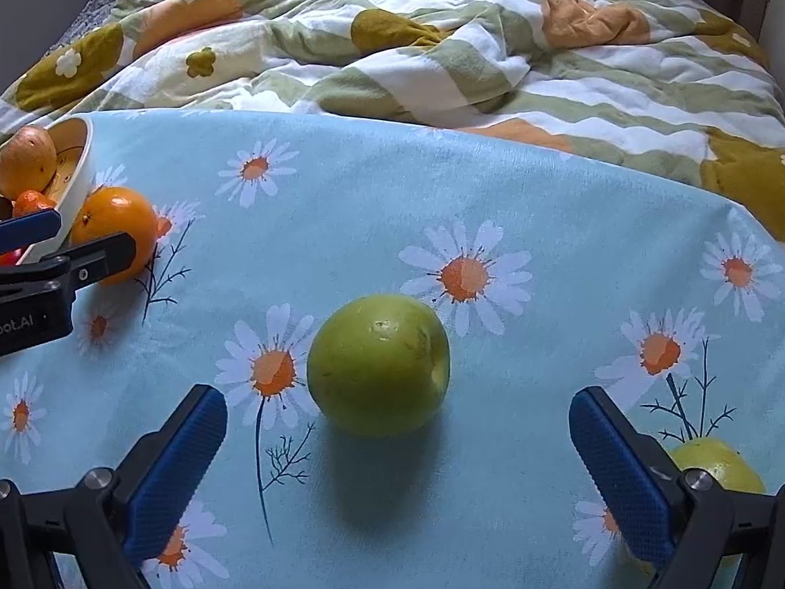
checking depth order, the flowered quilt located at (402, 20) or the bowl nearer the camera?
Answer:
the bowl
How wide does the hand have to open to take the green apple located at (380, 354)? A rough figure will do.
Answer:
5 cm
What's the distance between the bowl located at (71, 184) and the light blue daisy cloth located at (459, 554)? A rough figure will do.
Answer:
32 cm
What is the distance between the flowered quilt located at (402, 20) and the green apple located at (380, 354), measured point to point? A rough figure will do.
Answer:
60 cm
